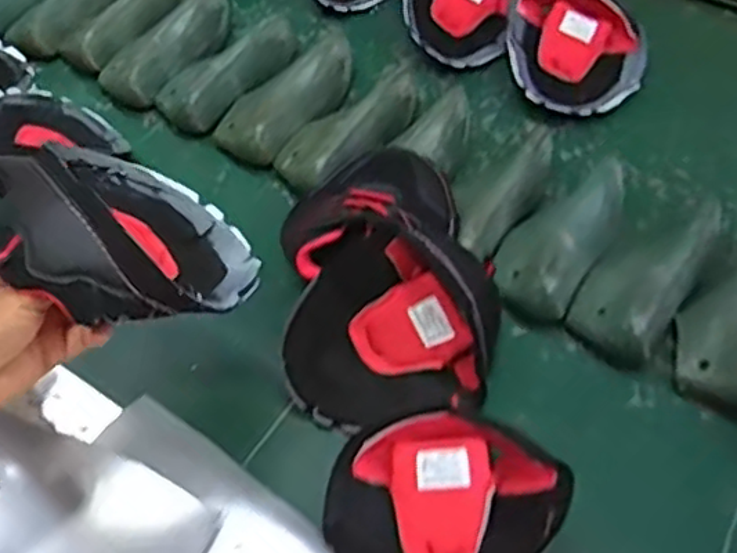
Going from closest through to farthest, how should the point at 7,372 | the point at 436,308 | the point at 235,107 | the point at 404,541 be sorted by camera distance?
the point at 7,372
the point at 404,541
the point at 436,308
the point at 235,107

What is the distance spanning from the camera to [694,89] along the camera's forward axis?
2.929ft

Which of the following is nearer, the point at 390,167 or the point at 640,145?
the point at 390,167

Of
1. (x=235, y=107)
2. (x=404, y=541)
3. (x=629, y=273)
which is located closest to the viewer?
(x=404, y=541)

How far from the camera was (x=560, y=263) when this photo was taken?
2.200 feet

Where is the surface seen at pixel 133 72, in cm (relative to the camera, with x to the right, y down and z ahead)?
(-24.8, -21.6, 80.9)

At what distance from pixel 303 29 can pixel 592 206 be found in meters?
0.434

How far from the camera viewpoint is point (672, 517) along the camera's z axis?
60.6 centimetres

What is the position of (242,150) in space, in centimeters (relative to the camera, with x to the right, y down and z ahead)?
(-12.6, -12.7, 78.2)

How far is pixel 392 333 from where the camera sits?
624mm

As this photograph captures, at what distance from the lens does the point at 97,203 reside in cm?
49.4

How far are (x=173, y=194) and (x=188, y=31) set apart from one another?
0.353 metres

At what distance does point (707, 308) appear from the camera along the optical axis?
0.668 meters

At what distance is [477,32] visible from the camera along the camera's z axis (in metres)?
0.910

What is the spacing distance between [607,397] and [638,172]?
256 mm

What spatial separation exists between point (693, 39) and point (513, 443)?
24.06 inches

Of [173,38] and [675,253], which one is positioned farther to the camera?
[173,38]

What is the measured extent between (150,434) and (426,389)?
8.45 inches

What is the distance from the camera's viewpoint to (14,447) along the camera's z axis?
56.5 centimetres

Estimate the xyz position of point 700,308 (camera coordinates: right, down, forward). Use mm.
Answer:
(266, 25, 671)

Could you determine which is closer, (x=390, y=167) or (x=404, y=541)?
(x=404, y=541)

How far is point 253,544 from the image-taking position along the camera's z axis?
540 mm

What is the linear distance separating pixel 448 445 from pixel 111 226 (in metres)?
0.274
